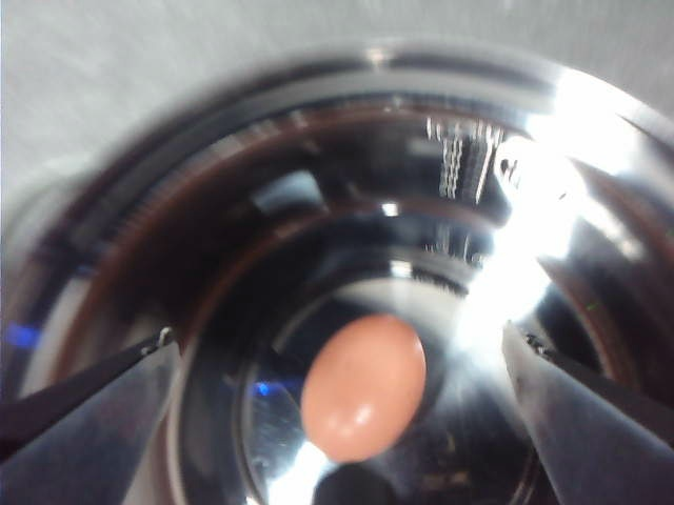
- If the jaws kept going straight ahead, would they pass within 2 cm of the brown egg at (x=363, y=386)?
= No
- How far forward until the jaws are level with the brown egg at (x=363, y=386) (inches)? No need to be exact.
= 1
